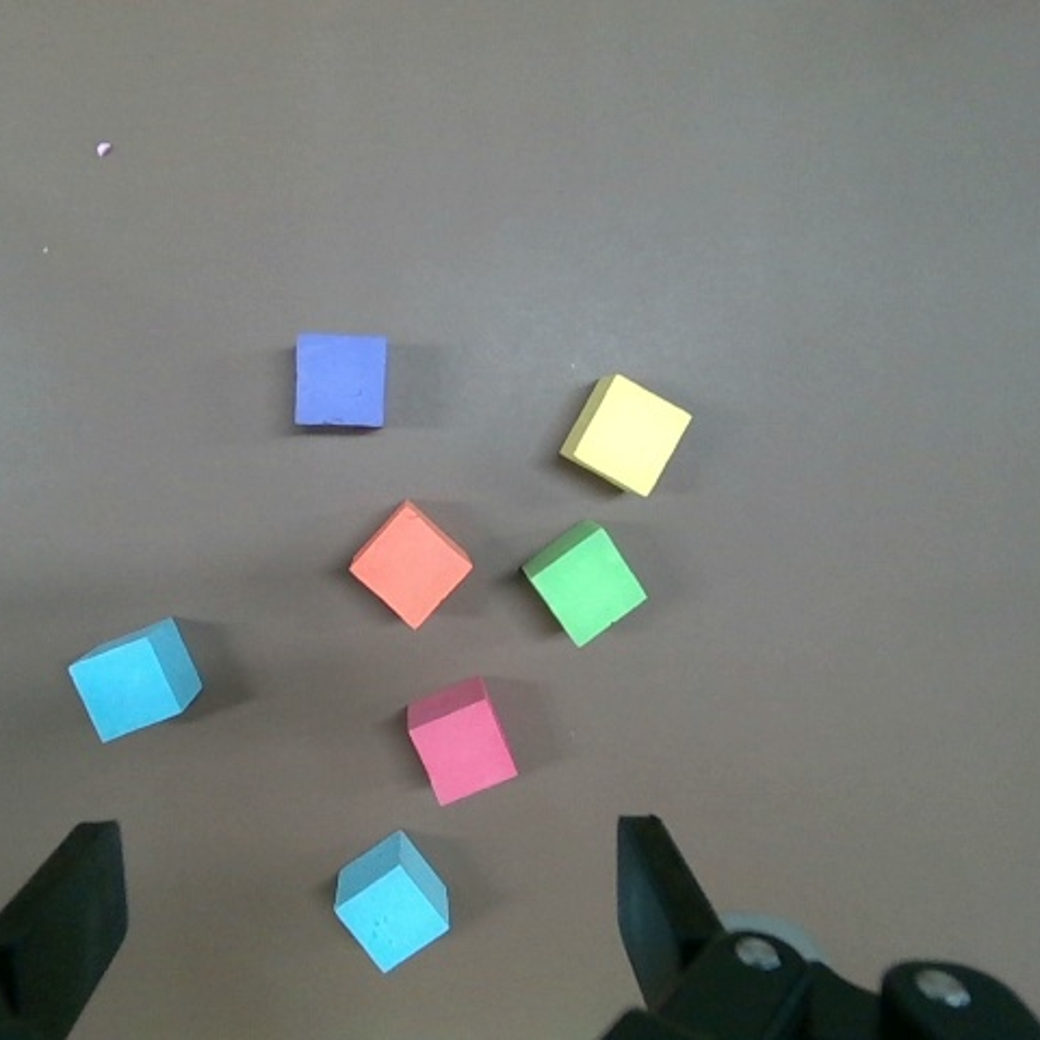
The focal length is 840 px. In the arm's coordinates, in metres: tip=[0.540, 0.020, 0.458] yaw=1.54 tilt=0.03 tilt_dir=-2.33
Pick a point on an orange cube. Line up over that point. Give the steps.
Orange cube: pixel (410, 564)
Spot straight below the gripper: (419, 555)
Error right in the picture ≈ -0.006 m
Error up in the picture ≈ -0.006 m
Picture right, in the arm's axes = (cos(yaw), sin(yaw)) = (cos(1.54), sin(1.54)) = (0.031, 1.000)
Picture up, in the arm's axes = (-sin(yaw), cos(yaw)) = (-1.000, 0.031)
Move = error right × picture right + error up × picture up = -0.006 × (0.031, 1.000) + (-0.006) × (-1.000, 0.031) = (0.006, -0.006) m
New position = tip + move = (0.540, 0.020) + (0.006, -0.006) = (0.546, 0.014) m
Distance to move = √(0.006² + (-0.006)²) = 0.008 m
Lined up before moving (within 0.02 m)? 0.008 < 0.02, so yes
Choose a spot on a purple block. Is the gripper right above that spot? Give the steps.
Purple block: pixel (339, 367)
Spot straight below the gripper: (419, 555)
Error right in the picture ≈ -0.051 m
Error up in the picture ≈ 0.125 m
Picture right, in the arm's axes = (cos(yaw), sin(yaw)) = (cos(1.54), sin(1.54)) = (0.031, 1.000)
Picture up, in the arm's axes = (-sin(yaw), cos(yaw)) = (-1.000, 0.031)
Move = error right × picture right + error up × picture up = -0.051 × (0.031, 1.000) + 0.125 × (-1.000, 0.031) = (-0.127, -0.047) m
New position = tip + move = (0.540, 0.020) + (-0.127, -0.047) = (0.413, -0.027) m
Distance to move = √((-0.127)² + (-0.047)²) = 0.135 m
Lined up (within 0.02 m)? 0.135 ≥ 0.02, so no
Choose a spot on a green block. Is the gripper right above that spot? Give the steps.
Green block: pixel (583, 579)
Spot straight below the gripper: (419, 555)
Error right in the picture ≈ 0.110 m
Error up in the picture ≈ -0.017 m
Picture right, in the arm's axes = (cos(yaw), sin(yaw)) = (cos(1.54), sin(1.54)) = (0.031, 1.000)
Picture up, in the arm's axes = (-sin(yaw), cos(yaw)) = (-1.000, 0.031)
Move = error right × picture right + error up × picture up = 0.110 × (0.031, 1.000) + (-0.017) × (-1.000, 0.031) = (0.020, 0.109) m
New position = tip + move = (0.540, 0.020) + (0.020, 0.109) = (0.560, 0.129) m
Distance to move = √(0.020² + 0.109²) = 0.111 m
Lined up (within 0.02 m)? 0.111 ≥ 0.02, so no
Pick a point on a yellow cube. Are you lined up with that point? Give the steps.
Yellow cube: pixel (627, 432)
Spot straight below the gripper: (419, 555)
Error right in the picture ≈ 0.139 m
Error up in the picture ≈ 0.080 m
Picture right, in the arm's axes = (cos(yaw), sin(yaw)) = (cos(1.54), sin(1.54)) = (0.031, 1.000)
Picture up, in the arm's axes = (-sin(yaw), cos(yaw)) = (-1.000, 0.031)
Move = error right × picture right + error up × picture up = 0.139 × (0.031, 1.000) + 0.080 × (-1.000, 0.031) = (-0.076, 0.141) m
New position = tip + move = (0.540, 0.020) + (-0.076, 0.141) = (0.464, 0.161) m
Distance to move = √((-0.076)² + 0.141²) = 0.160 m
Lined up (within 0.02 m)? 0.160 ≥ 0.02, so no
